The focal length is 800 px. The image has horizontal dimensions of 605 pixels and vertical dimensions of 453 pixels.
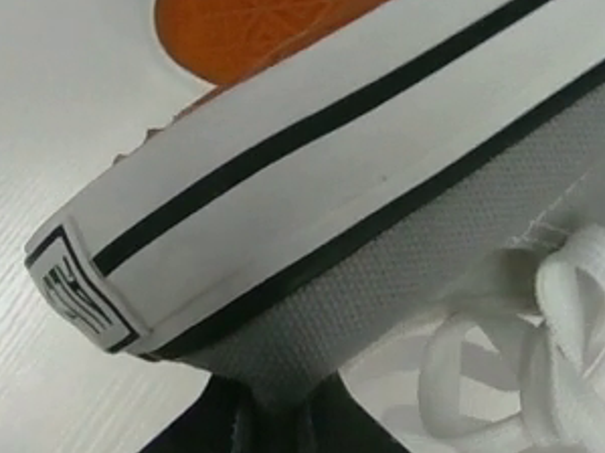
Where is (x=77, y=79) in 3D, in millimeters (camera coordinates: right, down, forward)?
(-107, -70, 378)

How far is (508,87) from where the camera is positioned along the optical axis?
0.102m

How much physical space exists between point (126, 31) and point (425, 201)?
1.026 ft

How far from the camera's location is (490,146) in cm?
10.3

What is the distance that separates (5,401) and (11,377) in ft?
0.038

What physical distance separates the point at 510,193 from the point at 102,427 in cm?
30.7

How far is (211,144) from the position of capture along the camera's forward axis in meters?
0.101

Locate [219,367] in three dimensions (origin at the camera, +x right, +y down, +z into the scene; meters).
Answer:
(-0.011, 0.019, 0.107)

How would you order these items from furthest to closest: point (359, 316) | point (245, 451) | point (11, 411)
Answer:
point (11, 411), point (359, 316), point (245, 451)

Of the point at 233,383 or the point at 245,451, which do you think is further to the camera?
the point at 233,383

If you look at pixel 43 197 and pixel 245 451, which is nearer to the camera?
pixel 245 451

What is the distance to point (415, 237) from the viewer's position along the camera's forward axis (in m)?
0.107

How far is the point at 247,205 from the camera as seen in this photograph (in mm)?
99

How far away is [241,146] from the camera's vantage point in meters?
0.100

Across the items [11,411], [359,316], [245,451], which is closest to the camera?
[245,451]

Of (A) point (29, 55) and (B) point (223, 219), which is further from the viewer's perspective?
(A) point (29, 55)

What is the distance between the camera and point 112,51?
15.07 inches

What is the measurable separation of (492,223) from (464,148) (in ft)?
0.053

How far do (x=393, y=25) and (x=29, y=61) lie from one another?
1.014ft

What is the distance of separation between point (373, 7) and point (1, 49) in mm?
310

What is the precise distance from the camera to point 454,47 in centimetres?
10.2

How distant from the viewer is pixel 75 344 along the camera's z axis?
37.2 cm

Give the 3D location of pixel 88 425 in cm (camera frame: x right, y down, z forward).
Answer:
(-10.2, 9.5, 37.1)
